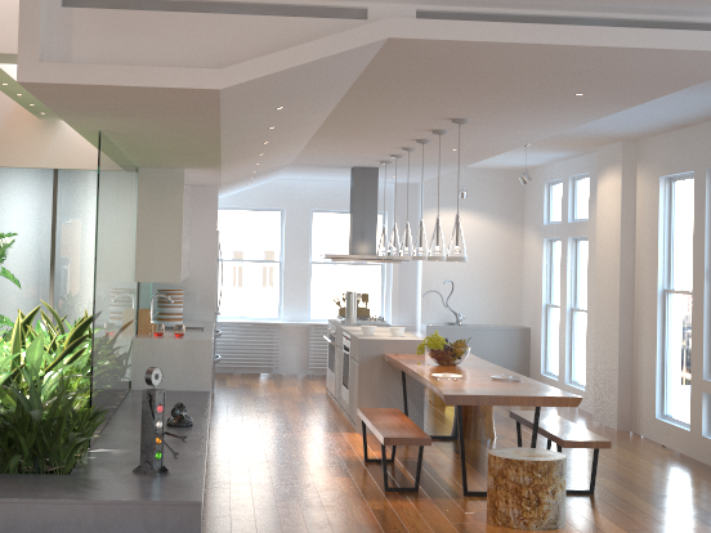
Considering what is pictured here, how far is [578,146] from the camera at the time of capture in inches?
448

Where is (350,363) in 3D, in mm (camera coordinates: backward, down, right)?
(-10681, 901, -46)

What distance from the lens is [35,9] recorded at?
15.9 ft

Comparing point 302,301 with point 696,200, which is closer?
point 696,200

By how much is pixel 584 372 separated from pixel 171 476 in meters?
7.31

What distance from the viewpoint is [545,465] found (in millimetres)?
6729

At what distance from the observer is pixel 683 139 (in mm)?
9708

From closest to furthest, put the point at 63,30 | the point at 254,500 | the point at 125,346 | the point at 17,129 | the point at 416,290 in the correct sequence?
the point at 63,30
the point at 254,500
the point at 125,346
the point at 17,129
the point at 416,290

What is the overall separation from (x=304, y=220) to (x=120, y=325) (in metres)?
6.58

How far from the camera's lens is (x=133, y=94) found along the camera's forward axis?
516 centimetres

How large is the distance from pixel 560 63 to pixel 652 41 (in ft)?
1.83

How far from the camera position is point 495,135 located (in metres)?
8.94

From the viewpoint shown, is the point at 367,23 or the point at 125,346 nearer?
the point at 367,23

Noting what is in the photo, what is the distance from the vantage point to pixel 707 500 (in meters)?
7.78

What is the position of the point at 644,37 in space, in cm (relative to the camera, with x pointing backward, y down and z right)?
(-515, -103, 130)

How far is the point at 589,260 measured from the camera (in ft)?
39.7

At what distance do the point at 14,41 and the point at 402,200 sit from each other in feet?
30.8

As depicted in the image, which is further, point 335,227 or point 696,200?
point 335,227

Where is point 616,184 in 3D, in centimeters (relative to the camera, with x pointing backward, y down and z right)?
(-1095, -78, 247)

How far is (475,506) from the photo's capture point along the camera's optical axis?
7308 mm

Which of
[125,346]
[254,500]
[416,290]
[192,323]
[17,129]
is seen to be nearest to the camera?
[254,500]

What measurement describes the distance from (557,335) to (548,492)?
6.87m

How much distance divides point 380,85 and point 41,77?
7.21 ft
